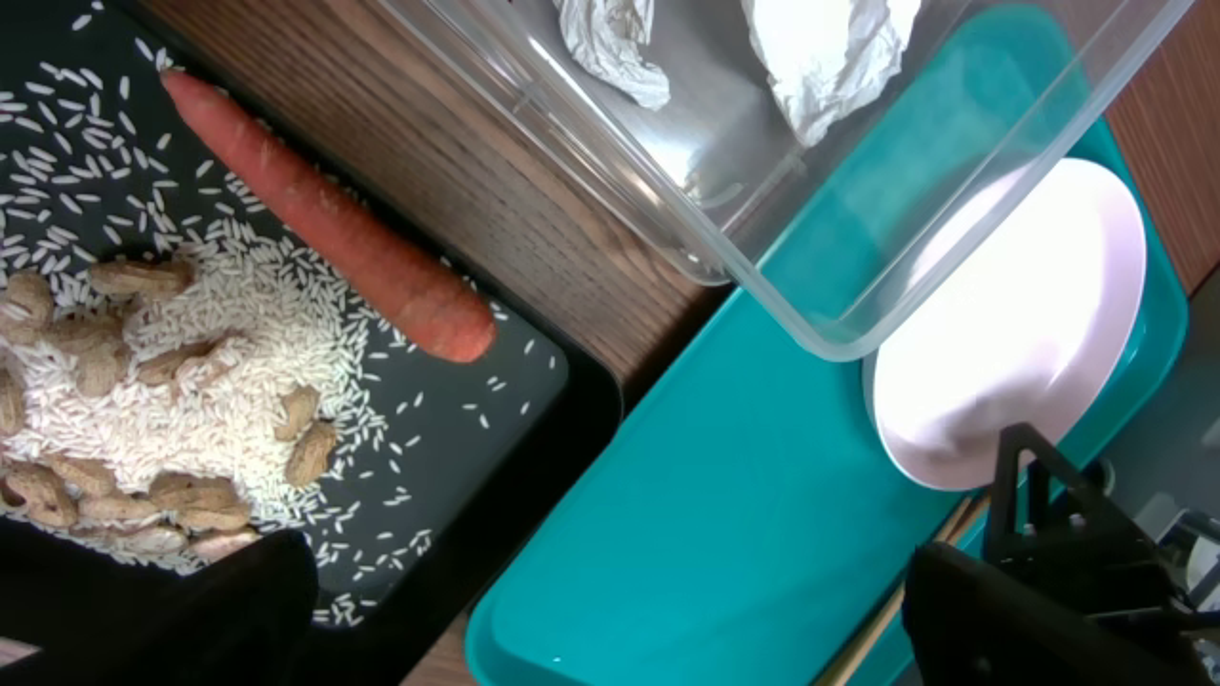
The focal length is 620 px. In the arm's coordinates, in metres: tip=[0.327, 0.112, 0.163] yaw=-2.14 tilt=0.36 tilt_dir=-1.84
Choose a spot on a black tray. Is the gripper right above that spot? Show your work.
Black tray: pixel (82, 587)
Where the gripper would land: (475, 309)
Gap right in the image ≈ -0.149 m
Gap up in the image ≈ -0.100 m
Image right, in the arm's axes = (cos(yaw), sin(yaw)) = (cos(-2.14), sin(-2.14)) = (-0.539, -0.842)
Image up, in the arm's axes = (-sin(yaw), cos(yaw)) = (0.842, -0.539)
Move = gap right * image right + gap up * image up = -0.149 * (-0.539, -0.842) + (-0.100) * (0.842, -0.539) = (-0.004, 0.179) m
Goal = tip + move = (0.327, 0.112) + (-0.004, 0.179) = (0.323, 0.291) m
Length of the move = sqrt((-0.004)^2 + 0.179^2) = 0.179 m
Lined up (within 0.02 m)? 0.179 >= 0.02, so no
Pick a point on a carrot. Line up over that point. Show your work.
Carrot: pixel (408, 286)
Where the gripper would land: (475, 309)
Gap right in the image ≈ -0.022 m
Gap up in the image ≈ 0.010 m
Image right, in the arm's axes = (cos(yaw), sin(yaw)) = (cos(-2.14), sin(-2.14)) = (-0.539, -0.842)
Image up, in the arm's axes = (-sin(yaw), cos(yaw)) = (0.842, -0.539)
Move = gap right * image right + gap up * image up = -0.022 * (-0.539, -0.842) + 0.010 * (0.842, -0.539) = (0.020, 0.013) m
Goal = tip + move = (0.327, 0.112) + (0.020, 0.013) = (0.347, 0.125) m
Length of the move = sqrt(0.020^2 + 0.013^2) = 0.024 m
Already lined up (within 0.02 m)? 0.024 >= 0.02, so no
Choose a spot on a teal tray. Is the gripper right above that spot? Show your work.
Teal tray: pixel (706, 570)
Where the gripper would land: (475, 309)
Gap right in the image ≈ 0.118 m
Gap up in the image ≈ -0.170 m
Image right, in the arm's axes = (cos(yaw), sin(yaw)) = (cos(-2.14), sin(-2.14)) = (-0.539, -0.842)
Image up, in the arm's axes = (-sin(yaw), cos(yaw)) = (0.842, -0.539)
Move = gap right * image right + gap up * image up = 0.118 * (-0.539, -0.842) + (-0.170) * (0.842, -0.539) = (-0.207, -0.008) m
Goal = tip + move = (0.327, 0.112) + (-0.207, -0.008) = (0.120, 0.104) m
Length of the move = sqrt((-0.207)^2 + (-0.008)^2) = 0.207 m
Lined up (within 0.02 m)? 0.207 >= 0.02, so no
